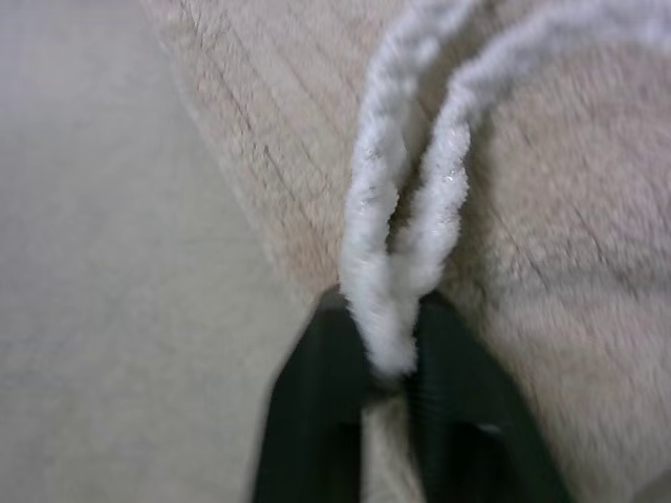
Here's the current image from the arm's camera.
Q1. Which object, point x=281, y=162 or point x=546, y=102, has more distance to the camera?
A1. point x=281, y=162

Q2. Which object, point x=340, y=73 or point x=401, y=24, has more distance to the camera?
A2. point x=340, y=73

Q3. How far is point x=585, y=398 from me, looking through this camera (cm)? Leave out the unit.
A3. 7.9

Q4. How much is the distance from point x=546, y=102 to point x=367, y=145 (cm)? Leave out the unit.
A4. 4.0

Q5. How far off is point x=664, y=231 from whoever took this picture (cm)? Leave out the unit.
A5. 7.7

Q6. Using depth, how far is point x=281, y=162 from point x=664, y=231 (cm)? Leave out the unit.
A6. 8.7

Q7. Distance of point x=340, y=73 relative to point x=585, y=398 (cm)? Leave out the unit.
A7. 9.7

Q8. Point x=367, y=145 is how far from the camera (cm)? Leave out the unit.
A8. 8.3

